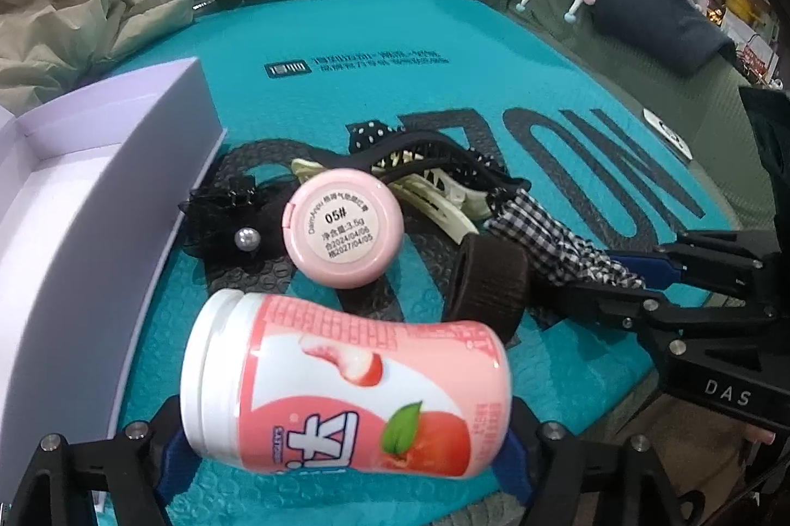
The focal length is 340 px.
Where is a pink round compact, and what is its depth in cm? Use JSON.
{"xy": [343, 220], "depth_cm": 13.1}
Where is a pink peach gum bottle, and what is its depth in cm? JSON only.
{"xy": [289, 384], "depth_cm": 7.0}
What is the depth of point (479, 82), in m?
0.27
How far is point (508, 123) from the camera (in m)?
0.23
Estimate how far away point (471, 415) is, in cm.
7.2
